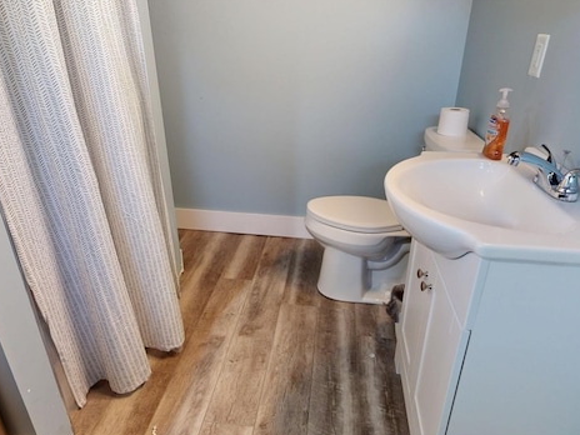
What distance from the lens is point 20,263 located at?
1.04 m

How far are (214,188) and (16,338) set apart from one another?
1526mm

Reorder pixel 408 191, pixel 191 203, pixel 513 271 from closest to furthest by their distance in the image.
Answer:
pixel 513 271
pixel 408 191
pixel 191 203

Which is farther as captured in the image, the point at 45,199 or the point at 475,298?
the point at 45,199

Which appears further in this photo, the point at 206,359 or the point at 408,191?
the point at 206,359

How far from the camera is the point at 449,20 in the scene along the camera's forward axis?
6.32 ft

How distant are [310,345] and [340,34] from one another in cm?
147

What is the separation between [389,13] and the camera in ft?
6.40

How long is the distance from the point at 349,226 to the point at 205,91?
3.65 ft

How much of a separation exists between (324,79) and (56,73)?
1.38m

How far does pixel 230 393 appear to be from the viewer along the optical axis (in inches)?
57.4

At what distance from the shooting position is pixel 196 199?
8.29 feet

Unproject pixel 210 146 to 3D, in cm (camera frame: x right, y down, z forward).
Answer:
(-45, -40, 235)

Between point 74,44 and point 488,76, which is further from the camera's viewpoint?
point 488,76

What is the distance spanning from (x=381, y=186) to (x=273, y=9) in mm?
1080

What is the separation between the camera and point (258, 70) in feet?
7.02

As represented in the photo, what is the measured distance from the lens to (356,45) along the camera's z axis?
2029 millimetres

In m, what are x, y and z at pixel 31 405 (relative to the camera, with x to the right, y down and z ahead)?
(-0.70, 0.51, 1.10)

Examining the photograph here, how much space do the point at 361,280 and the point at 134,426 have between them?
43.3 inches

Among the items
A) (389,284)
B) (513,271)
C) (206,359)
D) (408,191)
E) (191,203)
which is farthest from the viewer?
(191,203)

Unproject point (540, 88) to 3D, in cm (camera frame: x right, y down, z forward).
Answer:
(77, -40, 127)

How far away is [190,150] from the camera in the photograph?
238 centimetres

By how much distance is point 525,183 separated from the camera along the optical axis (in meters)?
1.09
